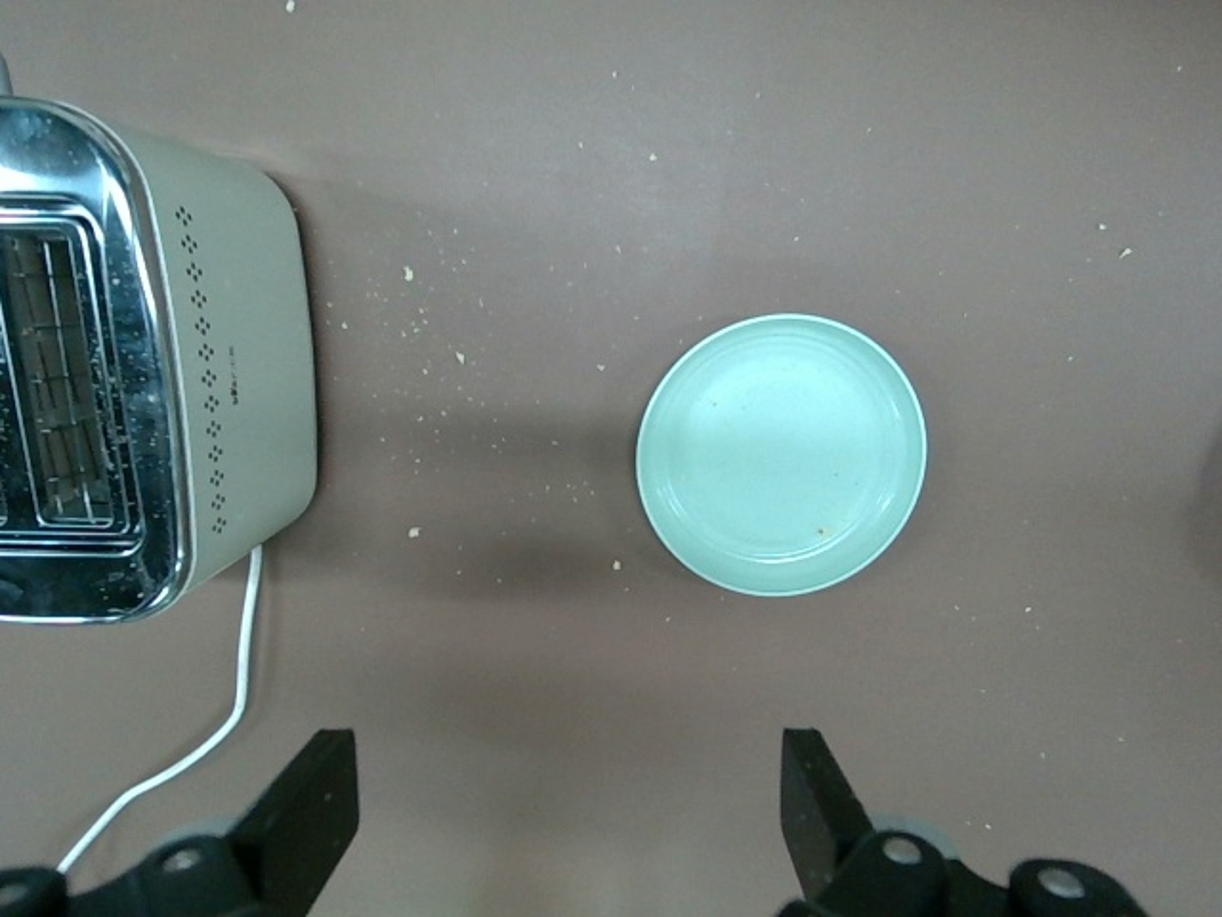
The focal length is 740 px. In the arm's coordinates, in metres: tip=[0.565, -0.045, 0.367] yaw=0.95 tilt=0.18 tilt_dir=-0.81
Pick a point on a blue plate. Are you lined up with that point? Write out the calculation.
Blue plate: at (783, 434)
Spot straight below the gripper: (619, 418)
Offset right in the image ≈ 0.116 m
Offset up in the image ≈ -0.012 m
Image right, in the arm's axes = (cos(yaw), sin(yaw)) = (cos(0.95), sin(0.95)) = (0.582, 0.813)
Image up, in the arm's axes = (-sin(yaw), cos(yaw)) = (-0.813, 0.582)
Move = offset right × image right + offset up × image up = 0.116 × (0.582, 0.813) + (-0.012) × (-0.813, 0.582) = (0.077, 0.087) m
Goal = tip + move = (0.565, -0.045) + (0.077, 0.087) = (0.642, 0.042) m
Length of the move = √(0.077² + 0.087²) = 0.116 m
Lined up (within 0.02 m)? 0.116 ≥ 0.02, so no
